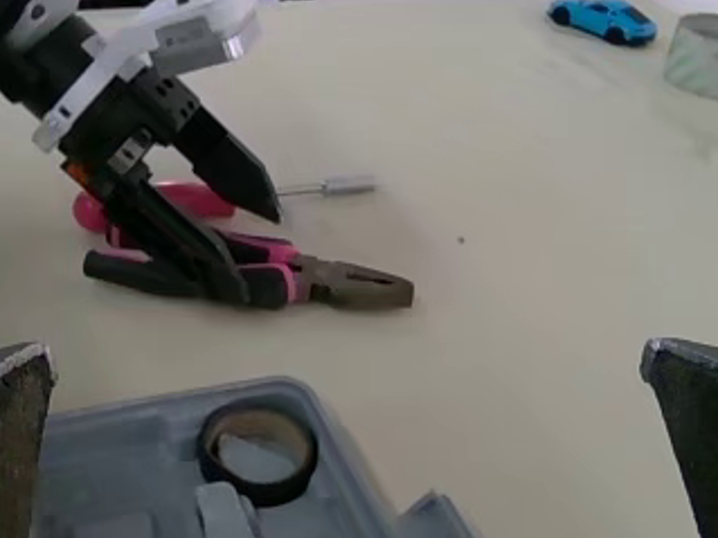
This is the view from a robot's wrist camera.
How far away from the viewer does point (295, 359) sit? A rough figure will do. Approx. 15 inches
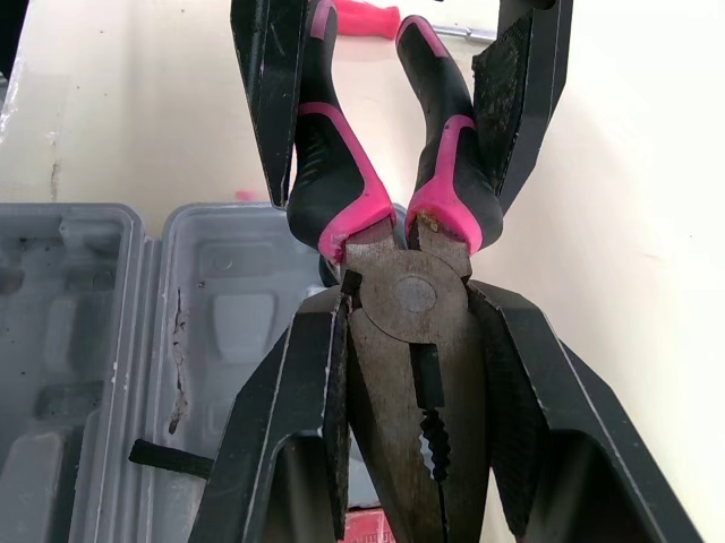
How far away from the viewer does point (85, 72) sit? A rough figure will do. Approx. 10 inches
